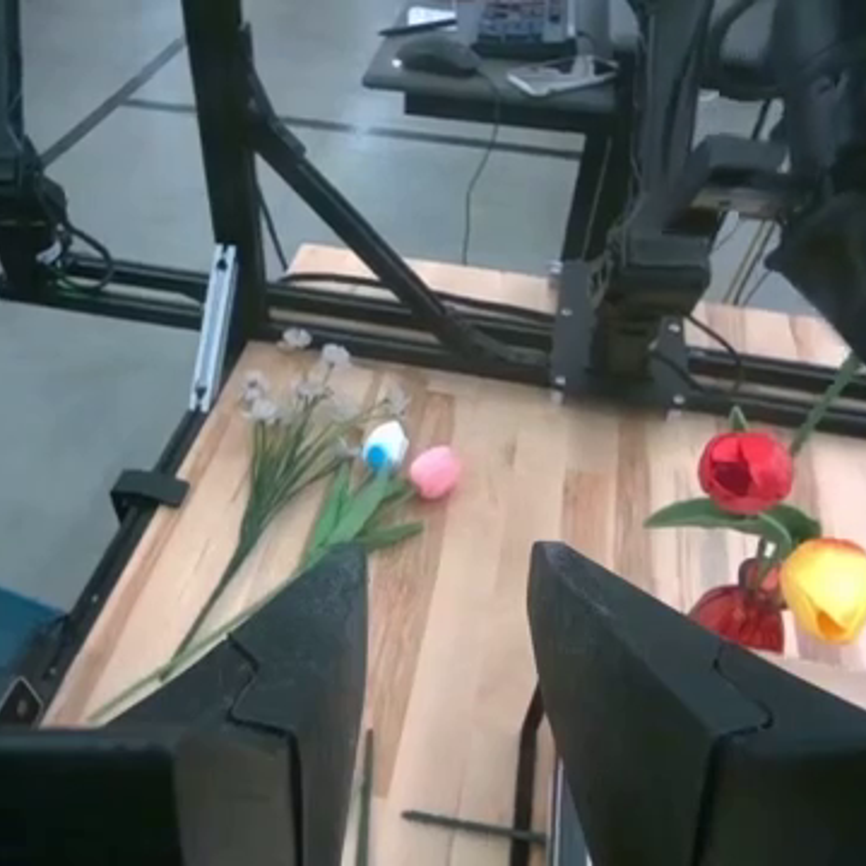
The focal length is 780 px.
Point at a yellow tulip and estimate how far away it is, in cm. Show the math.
Location: (831, 578)
Endpoints: (829, 540), (829, 641)
Apparent span = 641 − 540 = 101 px
True span ≈ 3.6 cm
Depth = focal length × true span / apparent span = 780 × 3.6 / 101 = 27.8 cm
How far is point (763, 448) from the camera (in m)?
0.301
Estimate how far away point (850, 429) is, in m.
0.702
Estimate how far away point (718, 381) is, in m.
0.738
